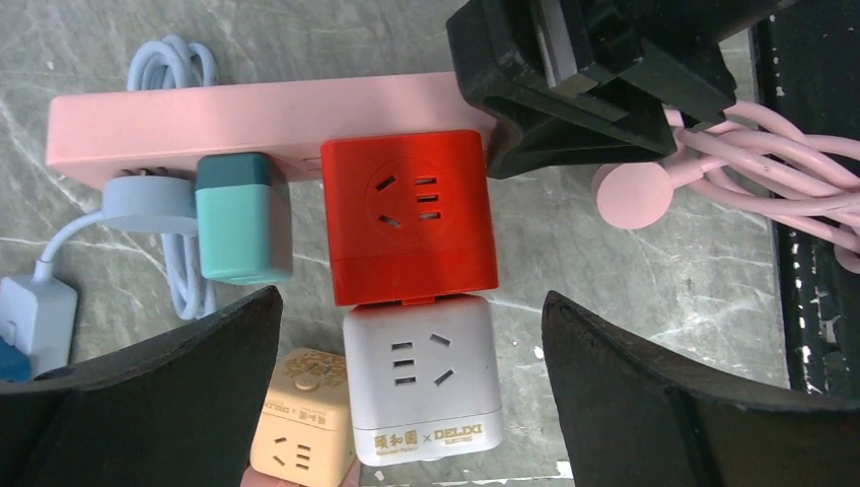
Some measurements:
[request] Does a 40 millimeters opening suffice to grasp the white cube across its width?
[reply] no
[request] 80 millimeters of clearance, enough for the red cube plug seen at 411,218?
[reply] yes
[request] How far off is the teal plug seen at 241,218 from the white cube seen at 422,385?
[reply] 88 millimeters
